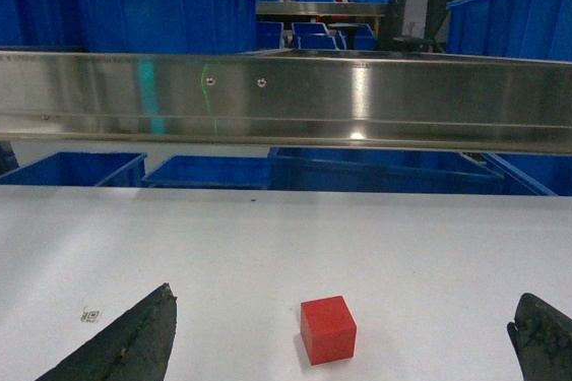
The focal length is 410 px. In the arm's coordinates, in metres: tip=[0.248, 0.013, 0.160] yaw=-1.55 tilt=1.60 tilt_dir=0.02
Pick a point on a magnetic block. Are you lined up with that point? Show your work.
Magnetic block: at (329, 330)
Spot straight below the gripper: below the picture
Gap right in the picture ~ 0.006 m
Gap up in the picture ~ 0.144 m
Picture right, in the arm's axes = (cos(yaw), sin(yaw)) = (cos(-1.55), sin(-1.55)) = (0.021, -1.000)
Picture up, in the arm's axes = (-sin(yaw), cos(yaw)) = (1.000, 0.021)
Move = gap right * picture right + gap up * picture up = 0.006 * (0.021, -1.000) + 0.144 * (1.000, 0.021) = (0.144, -0.003) m
New position = tip + move = (0.248, 0.013) + (0.144, -0.003) = (0.392, 0.010) m
Distance to move = sqrt(0.144**2 + (-0.003)**2) = 0.144 m
Lined up (within 0.02 m)? 0.144 >= 0.02, so no
